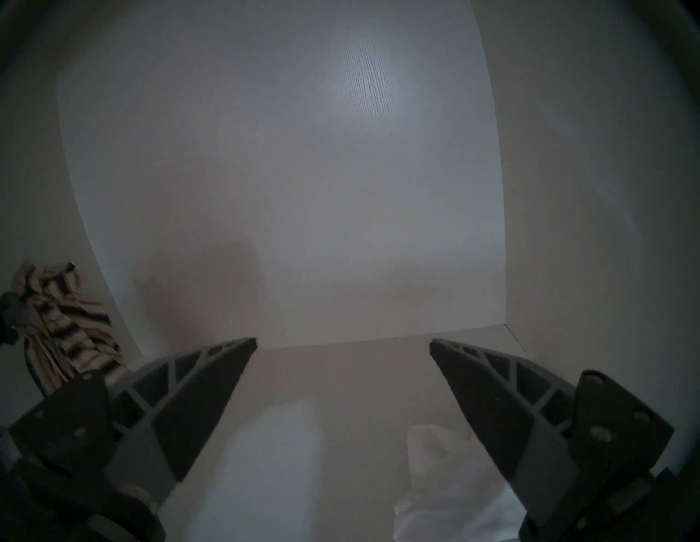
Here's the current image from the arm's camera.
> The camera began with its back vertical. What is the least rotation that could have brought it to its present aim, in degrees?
20
